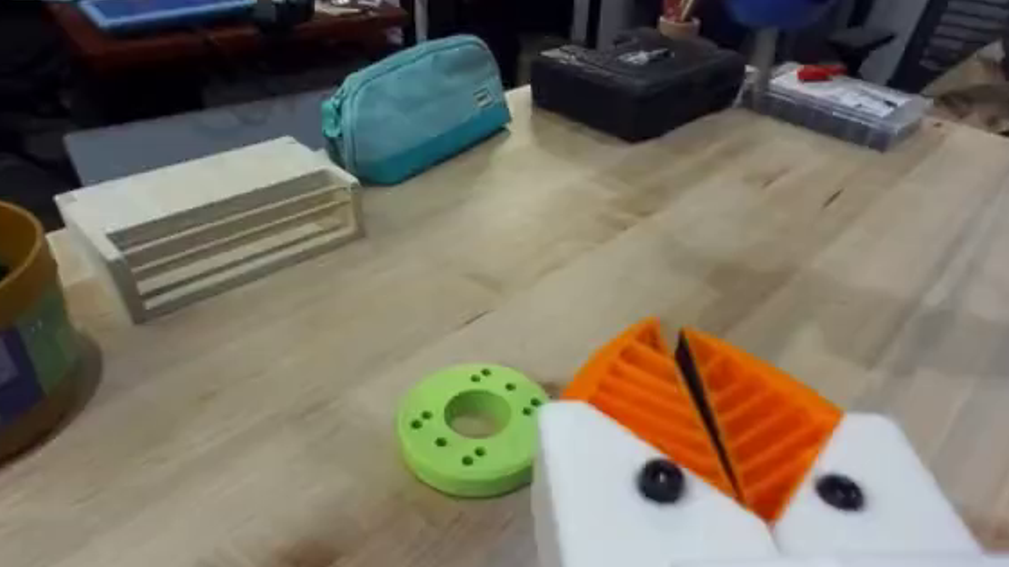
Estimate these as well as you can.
<question>The teal pouch at (419, 103) and the slatted wooden block at (216, 220): which is further from the camera?
1. the slatted wooden block
2. the teal pouch</question>
<answer>2.</answer>
<question>I'm curious how long the slatted wooden block at (216, 220) is.
1. 10.8 centimetres
2. 18.5 centimetres</question>
<answer>2.</answer>
<question>Report the point-to-point distance between the teal pouch at (419, 103) and the slatted wooden block at (216, 220).
1. 23.9 centimetres
2. 3.8 centimetres
3. 13.0 centimetres
4. 7.1 centimetres</question>
<answer>1.</answer>
